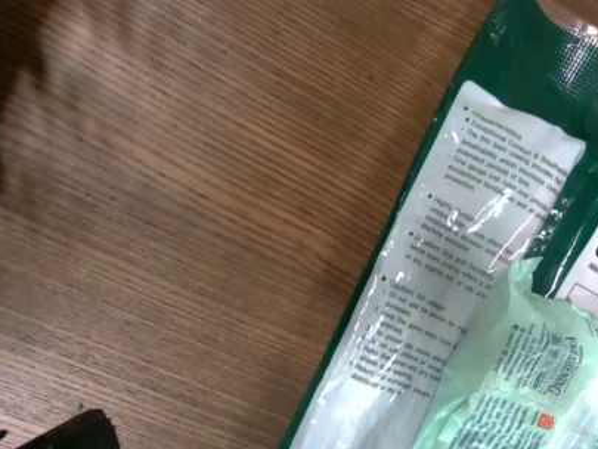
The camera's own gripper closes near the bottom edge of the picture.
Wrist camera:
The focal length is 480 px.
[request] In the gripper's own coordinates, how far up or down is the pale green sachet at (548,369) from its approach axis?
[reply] 0.9 inches down.
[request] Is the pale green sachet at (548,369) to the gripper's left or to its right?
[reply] Right.
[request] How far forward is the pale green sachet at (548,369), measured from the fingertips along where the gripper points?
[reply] 2.0 inches.
